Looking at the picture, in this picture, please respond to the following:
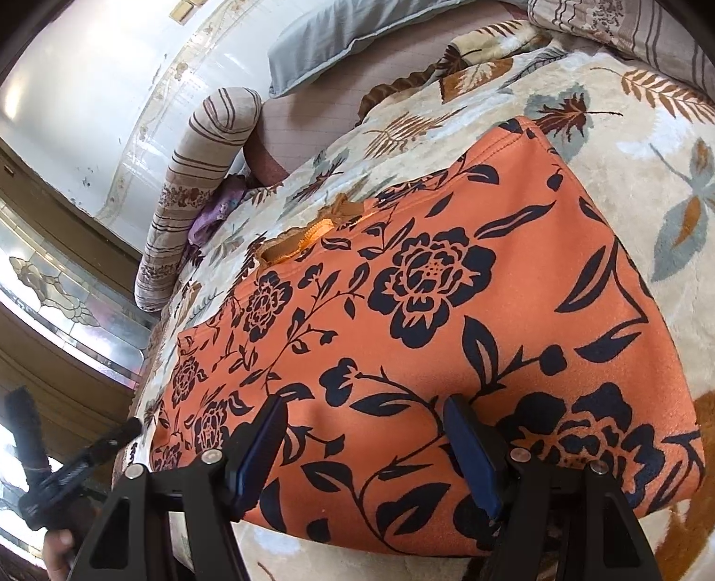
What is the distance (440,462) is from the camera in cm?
9.2

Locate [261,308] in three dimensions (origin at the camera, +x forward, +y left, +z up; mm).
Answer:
(271, 94, -16)

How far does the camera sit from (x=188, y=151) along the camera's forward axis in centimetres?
47.5

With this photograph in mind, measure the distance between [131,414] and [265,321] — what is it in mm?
695

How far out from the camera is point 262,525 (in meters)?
0.115

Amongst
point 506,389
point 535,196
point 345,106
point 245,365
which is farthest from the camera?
point 345,106

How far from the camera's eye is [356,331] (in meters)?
0.166

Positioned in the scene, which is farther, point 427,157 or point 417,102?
point 417,102

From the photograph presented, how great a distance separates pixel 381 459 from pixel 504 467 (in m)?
0.058

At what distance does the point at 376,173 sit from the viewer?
335 mm

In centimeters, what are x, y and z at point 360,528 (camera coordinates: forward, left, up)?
(8.6, -0.1, -9.3)

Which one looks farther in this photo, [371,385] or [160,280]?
[160,280]

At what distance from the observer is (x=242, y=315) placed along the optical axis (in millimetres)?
291

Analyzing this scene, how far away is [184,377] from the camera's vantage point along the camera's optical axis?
1.037 feet

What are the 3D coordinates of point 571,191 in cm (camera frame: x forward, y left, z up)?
(11.0, -10.6, 5.3)

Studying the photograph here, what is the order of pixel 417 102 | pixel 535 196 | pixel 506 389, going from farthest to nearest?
pixel 417 102 > pixel 535 196 > pixel 506 389

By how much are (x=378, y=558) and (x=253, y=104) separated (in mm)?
750

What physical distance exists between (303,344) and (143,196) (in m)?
1.294

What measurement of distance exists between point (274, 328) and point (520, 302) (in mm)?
187

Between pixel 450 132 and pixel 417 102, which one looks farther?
pixel 417 102

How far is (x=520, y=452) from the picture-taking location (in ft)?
0.218

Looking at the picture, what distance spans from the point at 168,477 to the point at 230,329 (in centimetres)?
25.2

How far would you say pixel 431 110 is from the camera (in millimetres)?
370
